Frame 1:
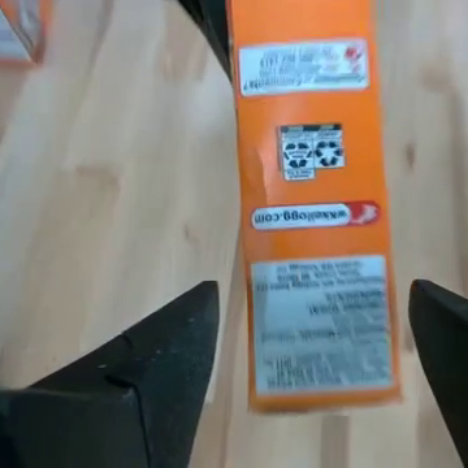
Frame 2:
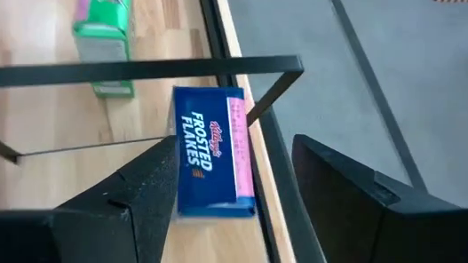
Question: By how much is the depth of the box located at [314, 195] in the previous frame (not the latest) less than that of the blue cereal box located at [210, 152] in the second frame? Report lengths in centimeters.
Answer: 3.4

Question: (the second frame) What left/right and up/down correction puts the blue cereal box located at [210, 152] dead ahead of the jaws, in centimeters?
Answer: left 1.3; down 2.1

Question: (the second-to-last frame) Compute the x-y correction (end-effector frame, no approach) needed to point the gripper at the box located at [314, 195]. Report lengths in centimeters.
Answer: left 0.2; up 2.4

